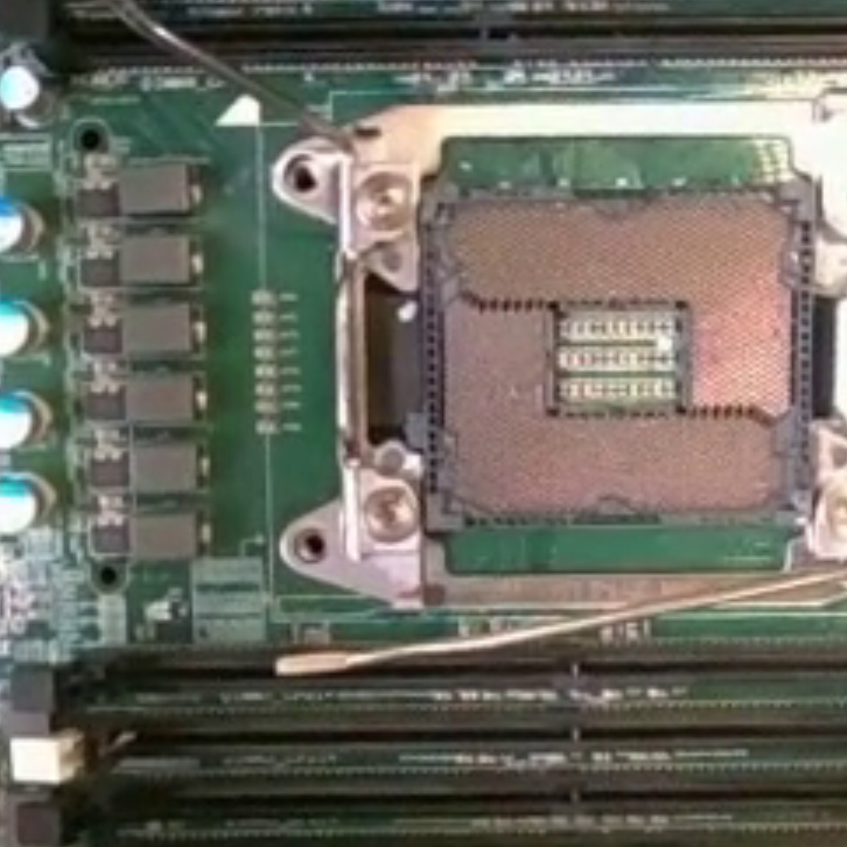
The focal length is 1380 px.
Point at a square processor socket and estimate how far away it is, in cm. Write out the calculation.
Pixel: (617, 337)
Edge pixels: (430, 360), (808, 352)
Size in pixels = sqrt((808 - 430)^2 + (360 - 352)^2) = 378 px
Actual size: about 5.7 cm
Distance from the camera = focal length * actual size / size in pixels = 1380 * 5.7 / 378 = 20.8 cm
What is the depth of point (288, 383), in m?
0.21
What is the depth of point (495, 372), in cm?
20.8
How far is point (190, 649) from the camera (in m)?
0.21
